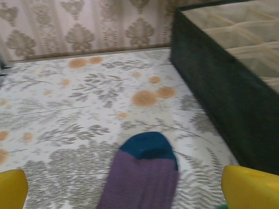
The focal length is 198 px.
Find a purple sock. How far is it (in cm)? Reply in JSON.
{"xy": [140, 186], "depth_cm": 22.2}
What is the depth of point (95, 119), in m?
0.312
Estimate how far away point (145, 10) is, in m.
0.427
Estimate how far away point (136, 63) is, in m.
0.415
